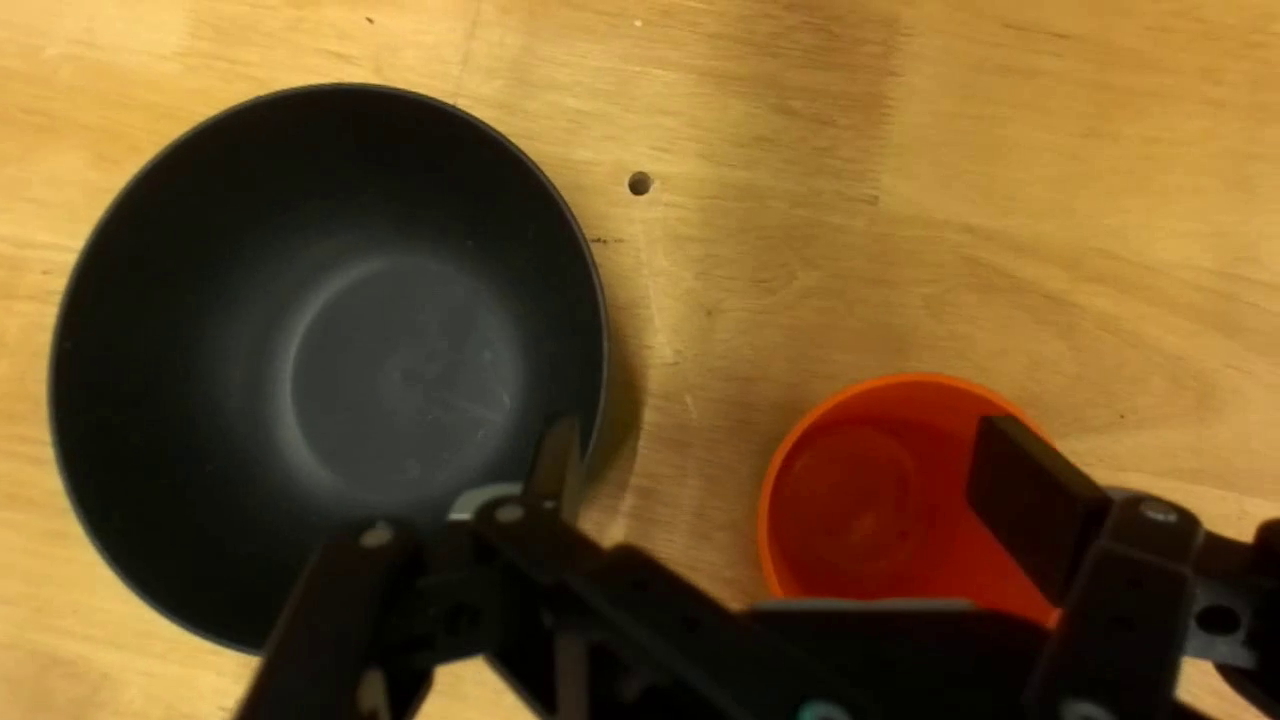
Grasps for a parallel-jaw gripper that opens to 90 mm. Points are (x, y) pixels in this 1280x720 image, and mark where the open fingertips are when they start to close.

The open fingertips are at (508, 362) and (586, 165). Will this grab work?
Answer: No

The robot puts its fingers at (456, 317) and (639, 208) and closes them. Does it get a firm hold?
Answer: Yes

